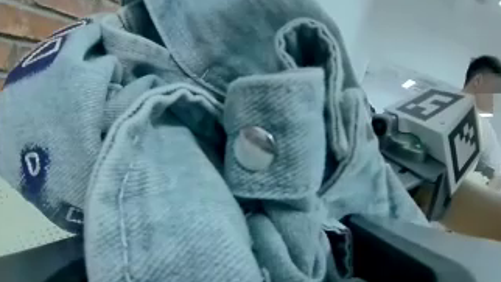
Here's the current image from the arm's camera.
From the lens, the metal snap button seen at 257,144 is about 0.080 m away.
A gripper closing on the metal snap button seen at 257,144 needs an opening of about 0.015 m.
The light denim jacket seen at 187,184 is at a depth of 0.071 m.
